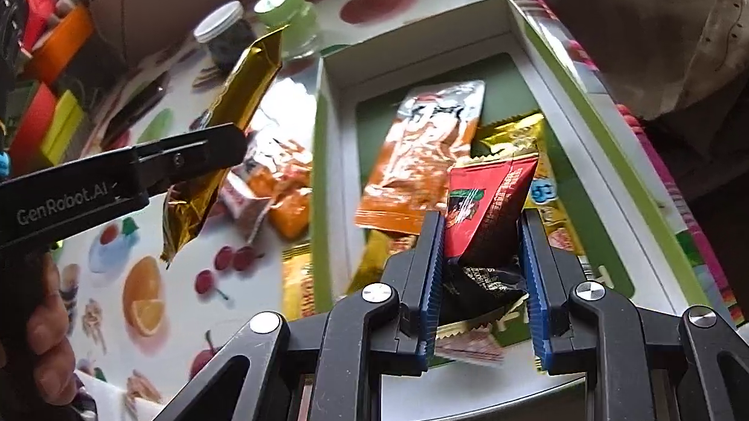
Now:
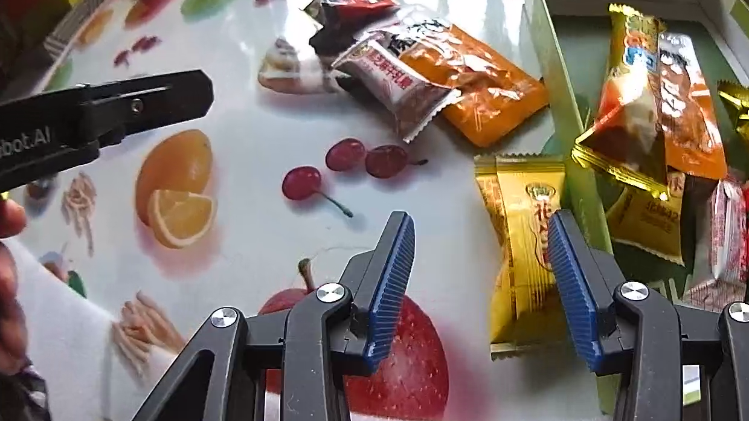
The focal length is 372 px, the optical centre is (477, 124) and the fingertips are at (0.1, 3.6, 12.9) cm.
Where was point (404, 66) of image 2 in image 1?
[243, 188]
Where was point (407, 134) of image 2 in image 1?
[249, 238]
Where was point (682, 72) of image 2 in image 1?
[453, 125]
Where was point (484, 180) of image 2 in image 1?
[285, 264]
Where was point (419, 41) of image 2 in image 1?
[259, 162]
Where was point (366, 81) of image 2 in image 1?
[226, 204]
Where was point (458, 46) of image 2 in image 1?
[285, 157]
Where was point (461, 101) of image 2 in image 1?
[280, 206]
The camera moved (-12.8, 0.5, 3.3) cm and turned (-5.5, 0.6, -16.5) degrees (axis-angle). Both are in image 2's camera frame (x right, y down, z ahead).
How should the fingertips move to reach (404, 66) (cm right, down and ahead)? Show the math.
Same point in image 1: (243, 188)
Lens distortion: too large to triangulate
Estimated depth: about 17.8 cm
Right of the camera = (x - centre x) * depth / focal length = (404 - 477) * 17.8 / 372 = -3.5 cm
Down from the camera = (y - centre y) * depth / focal length = (66 - 124) * 17.8 / 372 = -2.8 cm
From the fingertips = (right, down, depth) - fingertips = (-3.5, -2.8, 17.8) - (0.1, 3.6, 12.9) = (-3.6, -6.4, 4.9) cm
Would closing now pinch that exact spot? no
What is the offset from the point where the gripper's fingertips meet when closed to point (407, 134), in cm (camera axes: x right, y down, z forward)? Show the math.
Same point in image 1: (249, 238)
Lens distortion: too large to triangulate
Estimated depth: about 16.6 cm
Right of the camera = (x - centre x) * depth / focal length = (407 - 477) * 16.6 / 372 = -3.1 cm
Down from the camera = (y - centre y) * depth / focal length = (134 - 124) * 16.6 / 372 = 0.4 cm
From the fingertips = (right, down, depth) - fingertips = (-3.1, 0.4, 16.6) - (0.1, 3.6, 12.9) = (-3.2, -3.2, 3.7) cm
Would closing now pinch that exact spot? no
